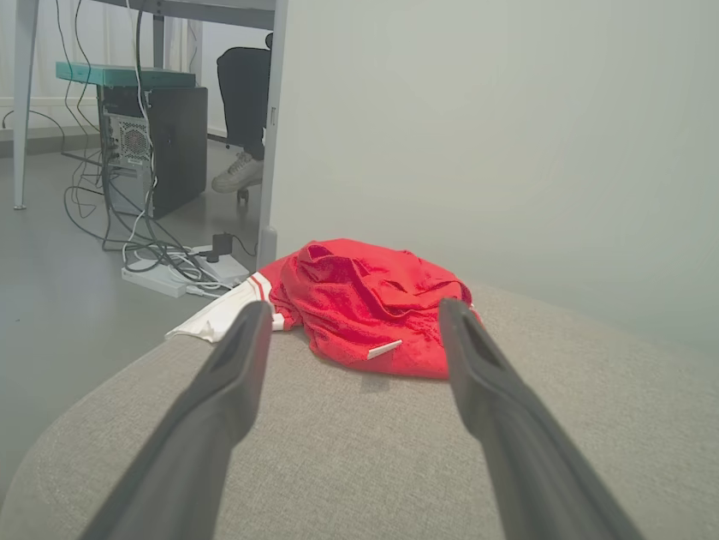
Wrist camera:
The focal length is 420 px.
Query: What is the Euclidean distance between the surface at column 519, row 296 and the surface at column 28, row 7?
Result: 159.9 centimeters
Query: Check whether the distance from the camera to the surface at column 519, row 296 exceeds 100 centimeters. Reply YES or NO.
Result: NO
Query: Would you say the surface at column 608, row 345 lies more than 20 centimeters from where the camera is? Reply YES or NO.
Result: YES
